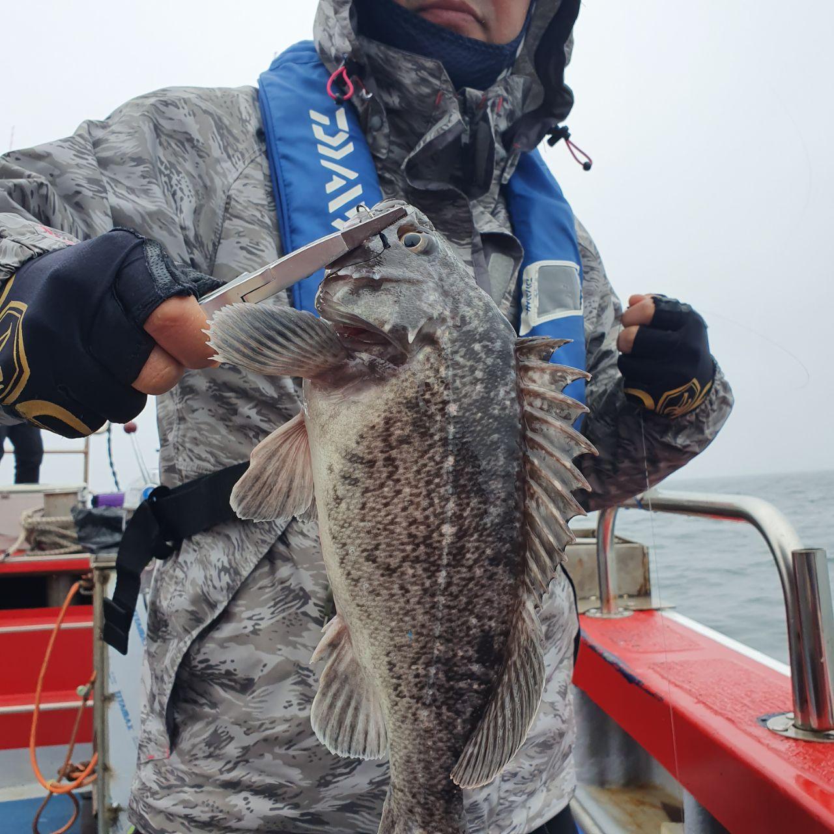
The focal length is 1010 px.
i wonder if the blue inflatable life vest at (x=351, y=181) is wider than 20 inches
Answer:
No
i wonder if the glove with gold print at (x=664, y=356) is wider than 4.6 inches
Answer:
No
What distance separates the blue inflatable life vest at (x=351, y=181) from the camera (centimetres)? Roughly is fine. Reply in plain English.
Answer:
The blue inflatable life vest at (x=351, y=181) appears at a camera distance of 96 centimetres.
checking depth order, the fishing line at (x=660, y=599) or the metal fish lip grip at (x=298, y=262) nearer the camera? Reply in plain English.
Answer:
Looking at the fishing line at (x=660, y=599) and the metal fish lip grip at (x=298, y=262), what sits nearer the lens is the metal fish lip grip.
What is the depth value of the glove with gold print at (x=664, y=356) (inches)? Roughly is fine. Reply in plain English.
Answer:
The glove with gold print at (x=664, y=356) has a depth from the camera of 37 inches.
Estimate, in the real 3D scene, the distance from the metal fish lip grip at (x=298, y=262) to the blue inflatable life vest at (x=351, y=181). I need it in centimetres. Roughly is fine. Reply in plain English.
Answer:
The metal fish lip grip at (x=298, y=262) and the blue inflatable life vest at (x=351, y=181) sit about 25 centimetres from each other.
